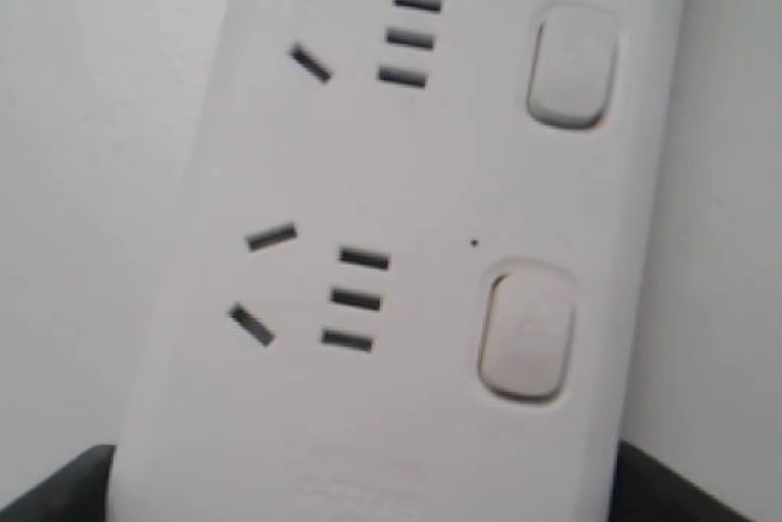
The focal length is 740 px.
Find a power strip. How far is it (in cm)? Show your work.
Pixel: (363, 463)
Endpoints: (167, 286), (628, 353)
Apparent size = √((628 − 167)² + (353 − 286)²) = 466 px
Real size ≈ 6.7 cm
Depth = focal length × real size / apparent size = 740 × 6.7 / 466 = 10.6 cm
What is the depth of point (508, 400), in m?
0.10
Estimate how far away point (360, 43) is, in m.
0.11
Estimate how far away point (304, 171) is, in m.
0.11
